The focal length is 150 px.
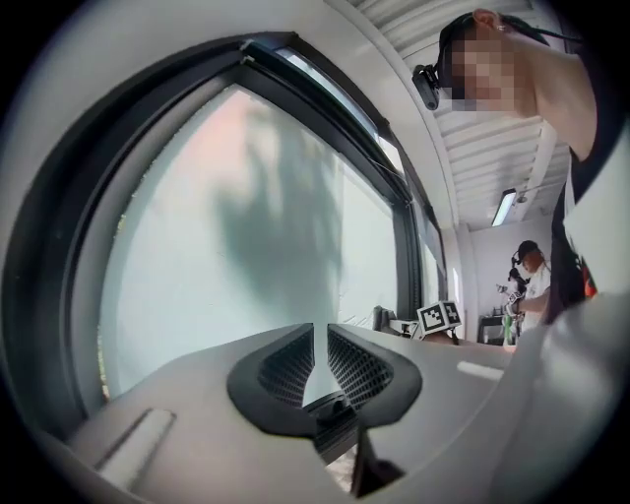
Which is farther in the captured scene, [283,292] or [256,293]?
[283,292]

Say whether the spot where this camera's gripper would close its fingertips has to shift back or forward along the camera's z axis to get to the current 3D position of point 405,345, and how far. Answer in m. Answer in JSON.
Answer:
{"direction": "back", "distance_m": 0.044}

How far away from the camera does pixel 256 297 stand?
21.4 centimetres

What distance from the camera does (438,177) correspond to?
141.9cm

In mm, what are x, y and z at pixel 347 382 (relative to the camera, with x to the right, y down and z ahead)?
(21, 90, 80)

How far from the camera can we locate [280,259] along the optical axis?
254 mm

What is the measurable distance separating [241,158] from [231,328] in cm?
28.5

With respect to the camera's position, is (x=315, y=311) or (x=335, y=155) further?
(x=335, y=155)

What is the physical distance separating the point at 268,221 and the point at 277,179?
9.7 centimetres

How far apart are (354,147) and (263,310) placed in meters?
0.49

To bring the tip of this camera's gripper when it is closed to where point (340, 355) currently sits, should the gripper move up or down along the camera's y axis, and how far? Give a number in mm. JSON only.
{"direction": "down", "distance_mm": 19}

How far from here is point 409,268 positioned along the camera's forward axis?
0.57 m

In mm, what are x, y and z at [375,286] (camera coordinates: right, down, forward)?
(193, 121, 462)

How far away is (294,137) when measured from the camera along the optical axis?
33.1 cm

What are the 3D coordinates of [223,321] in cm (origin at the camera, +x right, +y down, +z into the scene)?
(-12.9, 9.9, 17.5)

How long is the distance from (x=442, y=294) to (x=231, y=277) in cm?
261.2

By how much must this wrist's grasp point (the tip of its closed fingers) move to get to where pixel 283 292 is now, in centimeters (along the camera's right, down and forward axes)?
(-6.5, 2.0, 13.8)

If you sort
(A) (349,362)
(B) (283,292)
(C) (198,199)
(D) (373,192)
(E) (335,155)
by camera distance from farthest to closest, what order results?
(D) (373,192)
(E) (335,155)
(B) (283,292)
(C) (198,199)
(A) (349,362)

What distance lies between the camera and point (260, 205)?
0.24 m

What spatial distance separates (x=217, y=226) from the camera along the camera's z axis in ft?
0.63

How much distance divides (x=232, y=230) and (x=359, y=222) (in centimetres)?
36.8

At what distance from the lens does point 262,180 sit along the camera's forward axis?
0.833 ft

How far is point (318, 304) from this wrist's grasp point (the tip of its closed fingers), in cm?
19.2

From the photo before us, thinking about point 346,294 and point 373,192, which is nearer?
point 346,294

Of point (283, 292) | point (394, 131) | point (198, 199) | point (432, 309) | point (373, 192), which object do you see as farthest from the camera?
point (394, 131)

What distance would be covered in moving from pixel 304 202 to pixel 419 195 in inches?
82.94

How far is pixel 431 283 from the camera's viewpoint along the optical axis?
4.329ft
